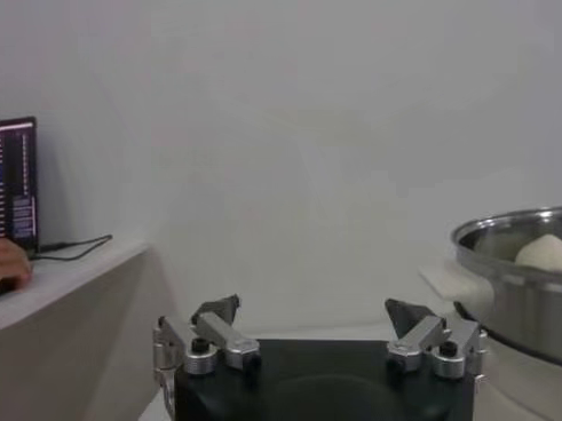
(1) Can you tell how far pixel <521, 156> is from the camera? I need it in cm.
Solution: Around 62.6cm.
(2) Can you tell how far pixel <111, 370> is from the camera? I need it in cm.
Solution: Around 79.5cm.
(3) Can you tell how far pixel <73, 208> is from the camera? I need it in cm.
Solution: Around 75.5cm.
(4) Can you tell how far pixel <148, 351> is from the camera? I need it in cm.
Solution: Around 77.9cm.
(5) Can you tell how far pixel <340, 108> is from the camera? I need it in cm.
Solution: Around 66.1cm.
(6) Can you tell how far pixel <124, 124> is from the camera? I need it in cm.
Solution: Around 71.9cm.
